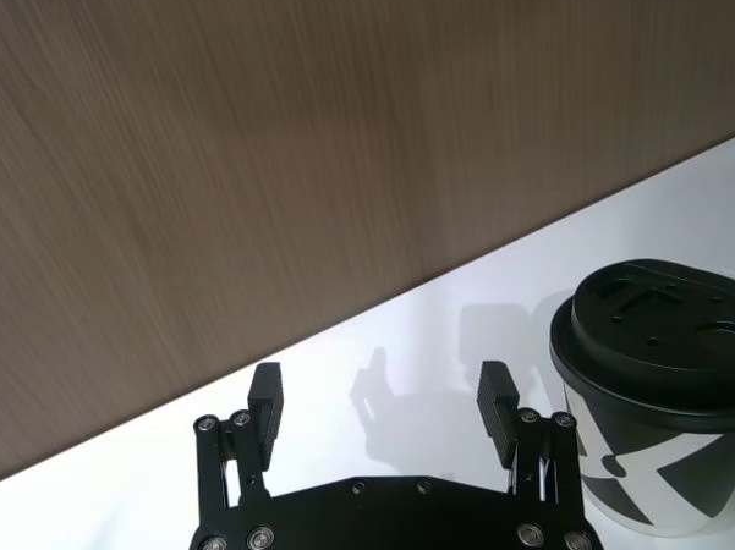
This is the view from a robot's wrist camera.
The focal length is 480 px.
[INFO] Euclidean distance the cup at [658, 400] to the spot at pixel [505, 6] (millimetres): 333
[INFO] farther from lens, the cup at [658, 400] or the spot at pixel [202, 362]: spot at pixel [202, 362]
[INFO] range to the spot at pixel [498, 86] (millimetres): 406
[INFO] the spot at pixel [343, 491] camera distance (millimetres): 120
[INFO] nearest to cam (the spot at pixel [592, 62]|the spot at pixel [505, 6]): spot at pixel [505, 6]
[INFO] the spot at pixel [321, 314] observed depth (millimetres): 415
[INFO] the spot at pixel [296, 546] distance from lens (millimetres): 106
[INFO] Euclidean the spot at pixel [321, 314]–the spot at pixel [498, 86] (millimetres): 245
